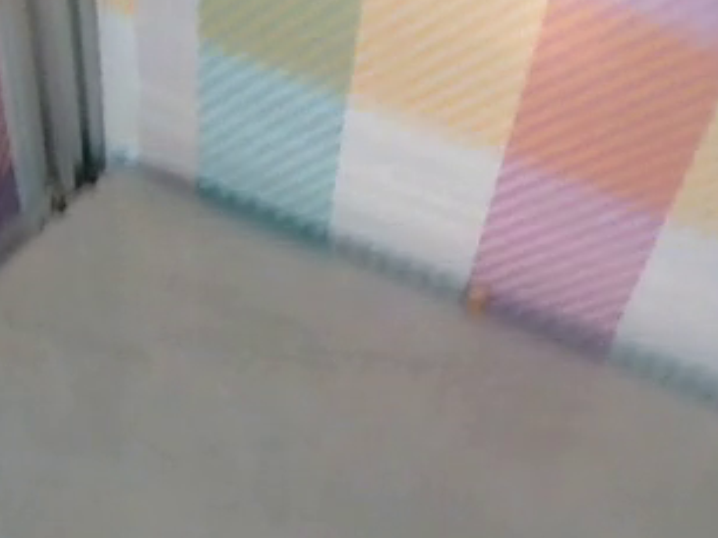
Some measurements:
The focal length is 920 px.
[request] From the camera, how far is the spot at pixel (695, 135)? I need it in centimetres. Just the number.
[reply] 42.9
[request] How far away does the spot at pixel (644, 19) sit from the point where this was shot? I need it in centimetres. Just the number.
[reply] 41.1
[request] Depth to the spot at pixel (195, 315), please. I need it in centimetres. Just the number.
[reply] 47.1
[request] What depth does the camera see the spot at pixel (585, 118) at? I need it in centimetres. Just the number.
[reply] 44.7
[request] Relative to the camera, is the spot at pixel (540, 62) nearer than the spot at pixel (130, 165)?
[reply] yes
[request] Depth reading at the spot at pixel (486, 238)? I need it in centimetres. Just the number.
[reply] 50.9
